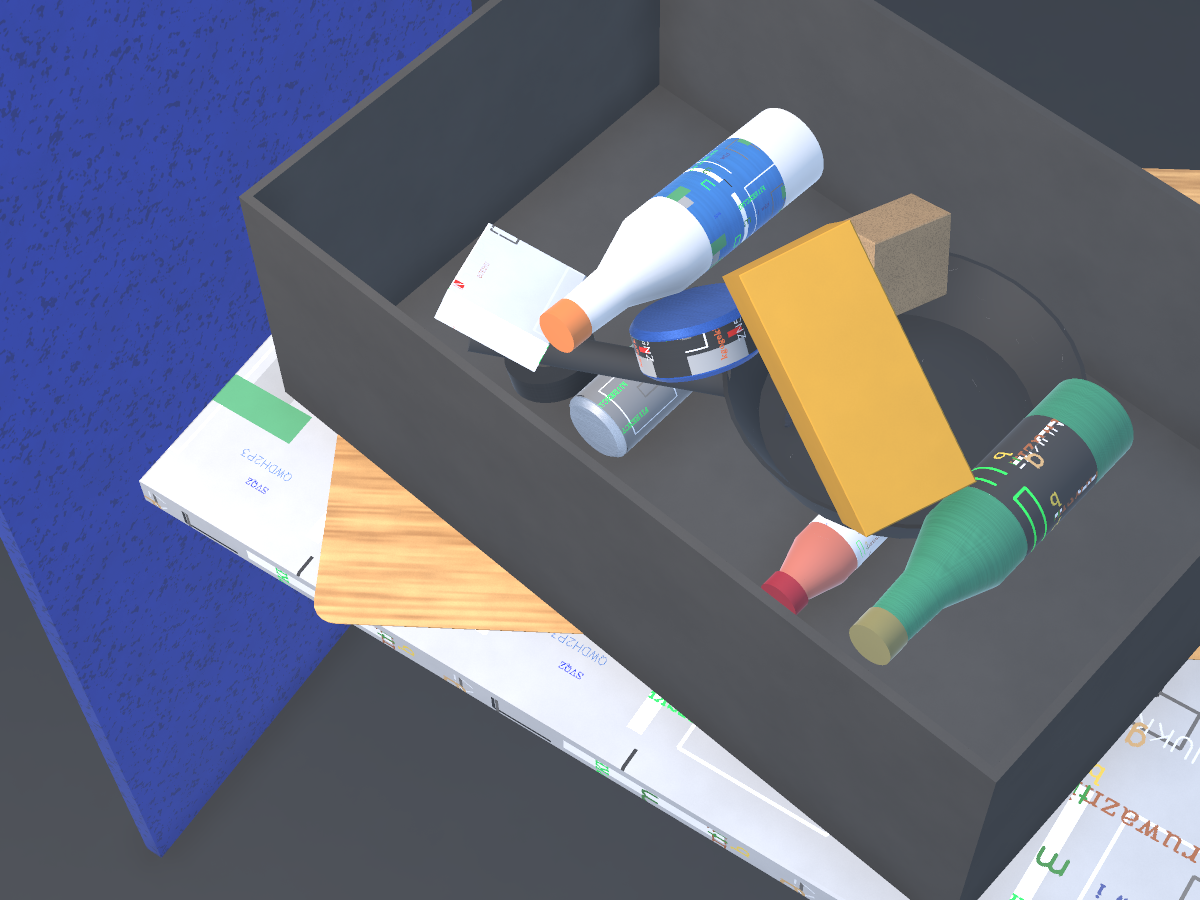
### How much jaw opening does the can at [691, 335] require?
0.2 feet

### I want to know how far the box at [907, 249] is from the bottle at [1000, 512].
0.7 feet

